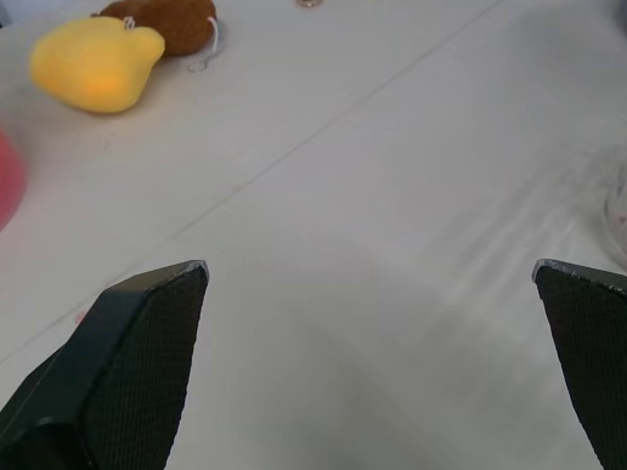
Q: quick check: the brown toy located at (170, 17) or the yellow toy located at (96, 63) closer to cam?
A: Closer: the yellow toy
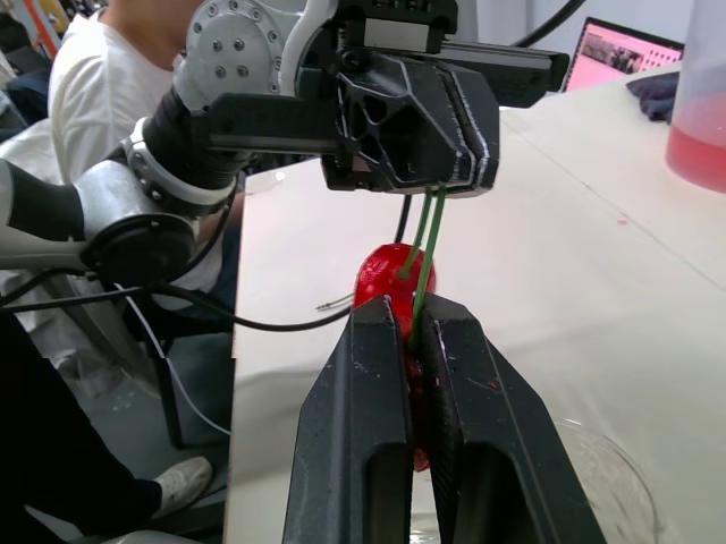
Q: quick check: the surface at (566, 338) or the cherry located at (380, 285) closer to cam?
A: Closer: the cherry located at (380, 285)
